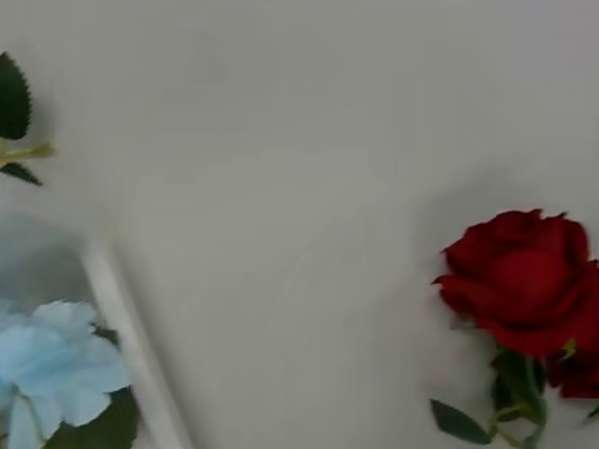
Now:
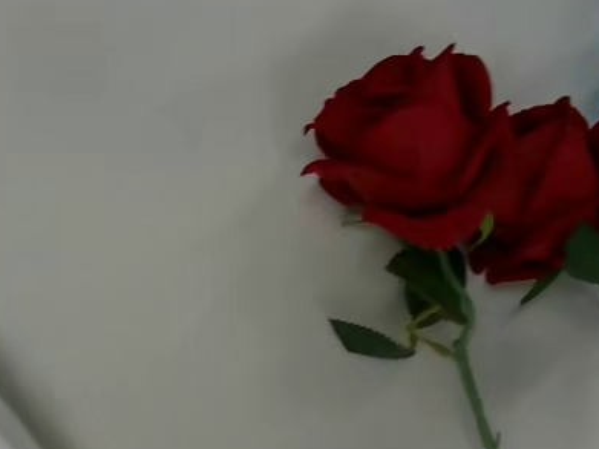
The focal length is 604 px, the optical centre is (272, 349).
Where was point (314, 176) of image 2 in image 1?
[439, 287]
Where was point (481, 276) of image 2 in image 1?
[556, 390]
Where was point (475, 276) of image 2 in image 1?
[551, 389]
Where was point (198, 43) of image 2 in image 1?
[367, 177]
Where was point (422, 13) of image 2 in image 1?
[537, 181]
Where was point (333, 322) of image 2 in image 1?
[432, 402]
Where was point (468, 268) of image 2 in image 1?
[546, 382]
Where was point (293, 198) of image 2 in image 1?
[417, 301]
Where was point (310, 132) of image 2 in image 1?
[443, 254]
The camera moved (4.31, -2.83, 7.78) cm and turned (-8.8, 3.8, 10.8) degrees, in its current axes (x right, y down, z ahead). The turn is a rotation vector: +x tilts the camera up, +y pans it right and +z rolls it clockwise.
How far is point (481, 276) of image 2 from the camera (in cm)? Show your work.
Match in image 1: (556, 390)
Lens distortion: small
Corrected for the turn = (556, 390) rotated by (8.8, -3.8, -10.8) degrees = (505, 248)
Parallax in y = 248 − 276 = -28 px
Pixels from centre = 248 − 349 = -101 px
Depth = (focal length × move down − pixels from centre × move ahead) / parallax = (604 × (-2.83) − (-101) × 7.78) / (-28) = (-1709.32 − (-785.78)) / (-28) = -923.54 / (-28) = 33.0 cm
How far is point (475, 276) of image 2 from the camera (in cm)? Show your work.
Match in image 1: (551, 389)
Lens distortion: small
Corrected for the turn = (551, 389) rotated by (8.8, -3.8, -10.8) degrees = (500, 248)
Parallax in y = 248 − 276 = -28 px
Pixels from centre = 248 − 349 = -101 px
Depth = (focal length × move down − pixels from centre × move ahead) / parallax = (604 × (-2.83) − (-101) × 7.78) / (-28) = (-1709.32 − (-785.78)) / (-28) = -923.54 / (-28) = 33.0 cm
